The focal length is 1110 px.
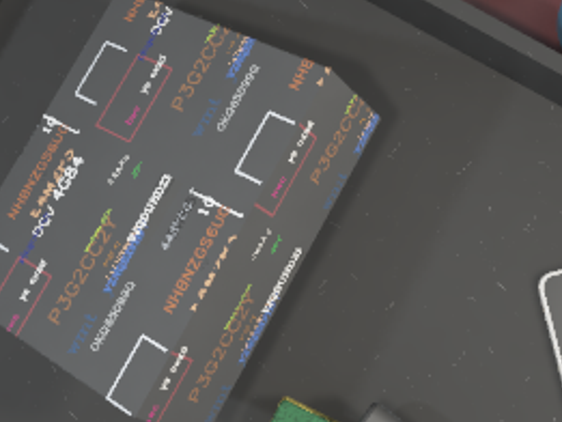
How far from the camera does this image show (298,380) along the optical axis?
0.717 metres

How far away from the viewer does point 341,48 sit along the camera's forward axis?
0.727 meters

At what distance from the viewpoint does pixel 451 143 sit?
721mm

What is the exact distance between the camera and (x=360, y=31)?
0.727 m

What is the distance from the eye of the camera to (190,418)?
1.965 feet

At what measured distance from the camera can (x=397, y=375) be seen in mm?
714

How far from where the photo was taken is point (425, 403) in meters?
0.713
